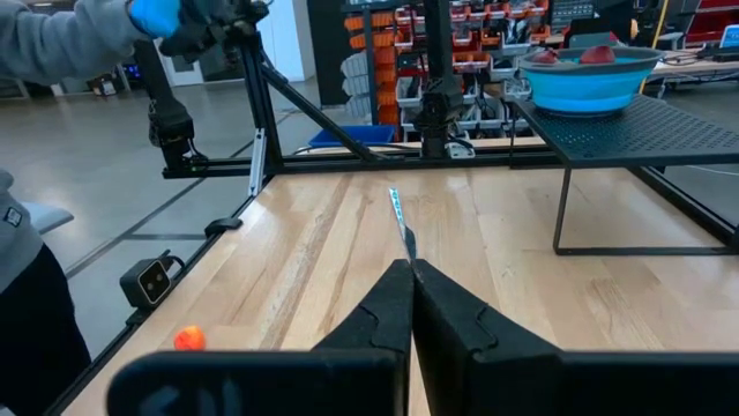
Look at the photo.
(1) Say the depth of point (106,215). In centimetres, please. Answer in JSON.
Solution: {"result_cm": 267.5}
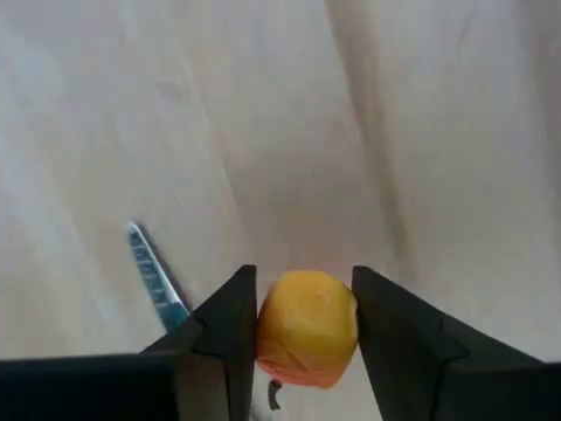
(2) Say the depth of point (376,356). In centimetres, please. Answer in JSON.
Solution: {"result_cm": 8.7}
